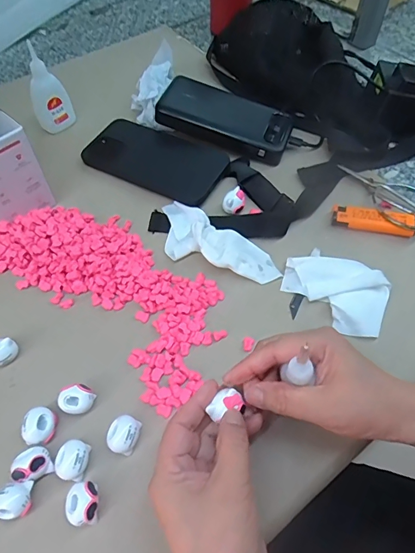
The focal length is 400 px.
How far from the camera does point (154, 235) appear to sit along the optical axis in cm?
41.4

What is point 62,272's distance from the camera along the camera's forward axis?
0.38 metres

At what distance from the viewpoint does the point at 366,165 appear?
1.516 feet

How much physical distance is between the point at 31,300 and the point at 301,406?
0.850 feet

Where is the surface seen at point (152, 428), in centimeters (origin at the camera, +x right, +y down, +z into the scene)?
(-4.2, 11.6, 31.1)

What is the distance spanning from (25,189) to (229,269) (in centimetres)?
21.8

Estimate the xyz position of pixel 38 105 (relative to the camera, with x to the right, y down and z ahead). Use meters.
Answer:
(-0.201, -0.204, 0.483)

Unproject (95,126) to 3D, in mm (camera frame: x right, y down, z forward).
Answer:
(-180, -242, 650)

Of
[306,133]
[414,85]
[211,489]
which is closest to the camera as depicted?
[211,489]

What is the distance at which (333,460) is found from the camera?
11.76 inches

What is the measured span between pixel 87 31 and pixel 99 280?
497mm

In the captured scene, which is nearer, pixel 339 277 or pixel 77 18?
pixel 339 277

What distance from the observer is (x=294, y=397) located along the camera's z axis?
0.857ft

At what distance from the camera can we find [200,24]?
0.67m

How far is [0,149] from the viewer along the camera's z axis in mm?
360

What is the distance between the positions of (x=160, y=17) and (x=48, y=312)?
22.22 inches

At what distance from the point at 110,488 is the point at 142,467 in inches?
1.03

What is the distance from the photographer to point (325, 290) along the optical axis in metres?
0.36

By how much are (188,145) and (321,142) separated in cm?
16.0

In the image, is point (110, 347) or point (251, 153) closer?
point (110, 347)

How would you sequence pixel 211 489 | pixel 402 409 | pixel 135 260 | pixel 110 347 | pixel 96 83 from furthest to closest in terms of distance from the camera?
1. pixel 96 83
2. pixel 135 260
3. pixel 110 347
4. pixel 402 409
5. pixel 211 489

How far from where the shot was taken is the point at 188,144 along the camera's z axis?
0.46 m

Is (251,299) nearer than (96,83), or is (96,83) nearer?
(251,299)
